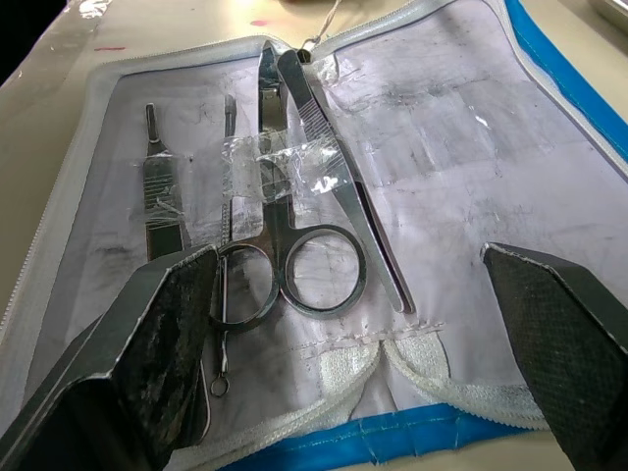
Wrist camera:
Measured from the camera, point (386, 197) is 4.3 inches away.
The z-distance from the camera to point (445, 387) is 3.1 inches.
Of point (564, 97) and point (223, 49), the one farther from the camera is point (223, 49).
